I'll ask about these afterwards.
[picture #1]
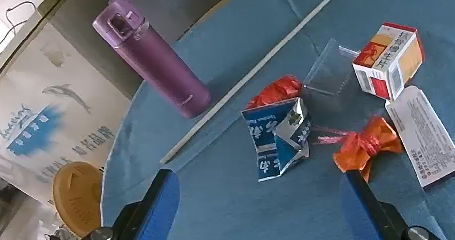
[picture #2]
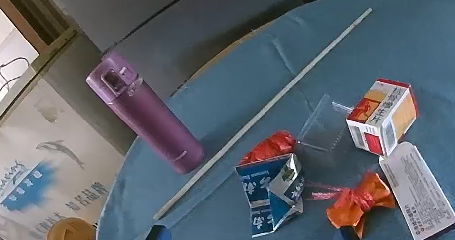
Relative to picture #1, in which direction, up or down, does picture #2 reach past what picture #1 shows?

up

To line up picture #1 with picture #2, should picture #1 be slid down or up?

down

